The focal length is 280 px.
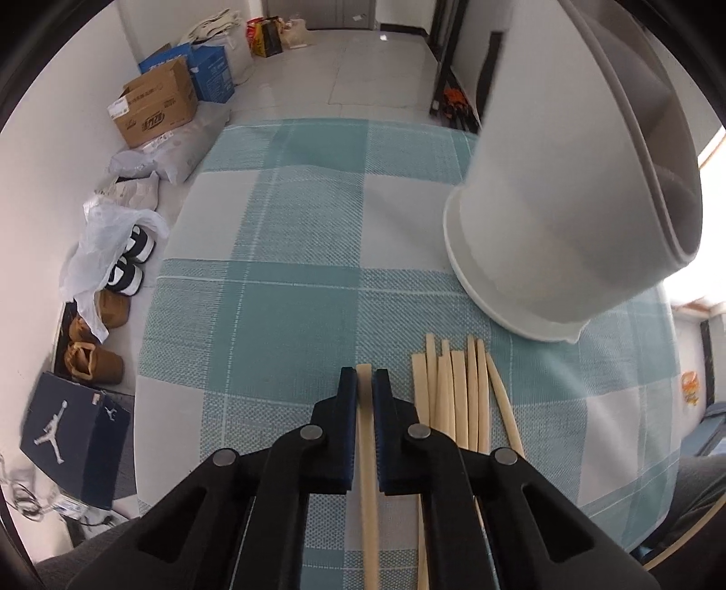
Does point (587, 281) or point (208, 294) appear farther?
point (208, 294)

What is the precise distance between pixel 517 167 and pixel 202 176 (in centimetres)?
19.4

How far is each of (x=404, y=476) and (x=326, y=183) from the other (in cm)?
15.9

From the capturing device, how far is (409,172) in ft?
0.55

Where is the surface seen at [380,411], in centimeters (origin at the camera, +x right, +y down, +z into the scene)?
(0.6, 3.4, 8.8)

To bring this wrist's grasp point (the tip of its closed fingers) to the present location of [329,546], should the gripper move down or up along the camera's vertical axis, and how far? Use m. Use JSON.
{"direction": "down", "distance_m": 0.075}

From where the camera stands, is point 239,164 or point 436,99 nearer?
point 239,164

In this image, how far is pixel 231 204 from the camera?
15.3cm

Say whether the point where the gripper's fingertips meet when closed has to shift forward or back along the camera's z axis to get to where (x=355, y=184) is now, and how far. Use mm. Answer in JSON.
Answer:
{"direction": "forward", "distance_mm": 31}

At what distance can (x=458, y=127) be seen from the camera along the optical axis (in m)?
0.76

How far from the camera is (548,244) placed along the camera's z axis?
76 millimetres

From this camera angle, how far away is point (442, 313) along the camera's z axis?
0.14 m

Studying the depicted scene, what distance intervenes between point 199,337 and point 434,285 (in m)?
0.12

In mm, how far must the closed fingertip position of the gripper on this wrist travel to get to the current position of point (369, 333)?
24

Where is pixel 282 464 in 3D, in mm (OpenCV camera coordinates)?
(-21, 40, 63)

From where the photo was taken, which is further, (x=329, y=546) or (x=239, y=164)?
(x=239, y=164)

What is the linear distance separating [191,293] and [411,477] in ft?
0.45

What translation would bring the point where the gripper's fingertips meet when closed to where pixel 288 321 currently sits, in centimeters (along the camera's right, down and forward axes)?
(-3.5, -2.9, 0.1)

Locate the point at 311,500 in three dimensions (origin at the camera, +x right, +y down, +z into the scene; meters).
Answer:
(-0.023, 0.086, 0.103)

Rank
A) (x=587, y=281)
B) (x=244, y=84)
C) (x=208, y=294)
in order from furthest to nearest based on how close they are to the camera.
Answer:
(x=244, y=84) > (x=208, y=294) > (x=587, y=281)

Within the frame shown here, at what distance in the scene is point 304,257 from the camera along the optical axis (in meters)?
0.14

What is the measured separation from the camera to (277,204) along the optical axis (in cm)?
15.4

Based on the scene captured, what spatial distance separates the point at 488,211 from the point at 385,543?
5.98 inches

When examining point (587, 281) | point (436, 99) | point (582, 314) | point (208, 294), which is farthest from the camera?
point (436, 99)

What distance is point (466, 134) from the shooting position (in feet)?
0.63

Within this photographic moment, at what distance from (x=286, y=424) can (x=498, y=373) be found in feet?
0.35

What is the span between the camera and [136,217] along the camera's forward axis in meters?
0.49
